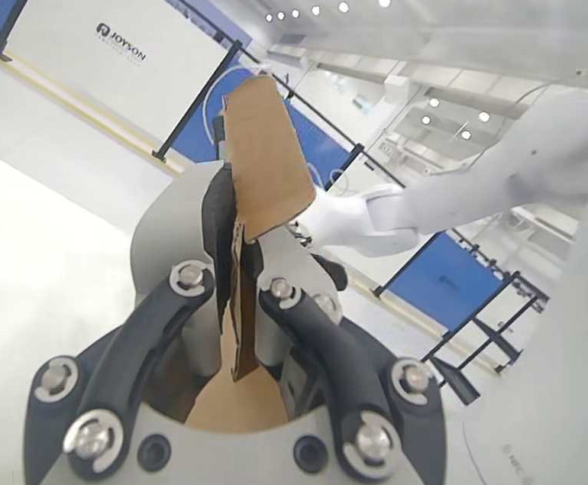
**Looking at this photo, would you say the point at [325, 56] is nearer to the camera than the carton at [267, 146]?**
no

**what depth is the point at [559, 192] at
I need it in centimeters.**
48.1 cm

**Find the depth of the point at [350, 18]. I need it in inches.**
251.5 in

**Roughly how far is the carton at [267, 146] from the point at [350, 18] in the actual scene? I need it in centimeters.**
753.5 cm

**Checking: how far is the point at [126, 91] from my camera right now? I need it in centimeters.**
258.1 cm

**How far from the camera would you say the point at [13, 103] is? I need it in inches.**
76.1 in

